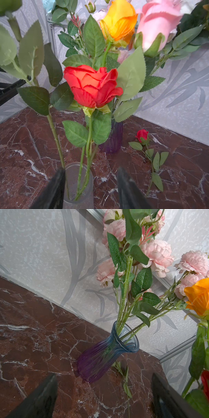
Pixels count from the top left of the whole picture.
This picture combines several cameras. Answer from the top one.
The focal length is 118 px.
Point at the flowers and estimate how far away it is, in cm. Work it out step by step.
Pixel: (92, 86)
Edges: (70, 88), (117, 83)
Apparent span = sqrt((117 - 70)^2 + (88 - 83)^2) = 47 px
Real span ≈ 5.8 cm
Distance from the camera = focal length * real span / apparent span = 118 * 5.8 / 47 = 14.6 cm
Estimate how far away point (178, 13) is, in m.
0.13
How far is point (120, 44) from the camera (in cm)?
19.4
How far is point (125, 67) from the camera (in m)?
0.16
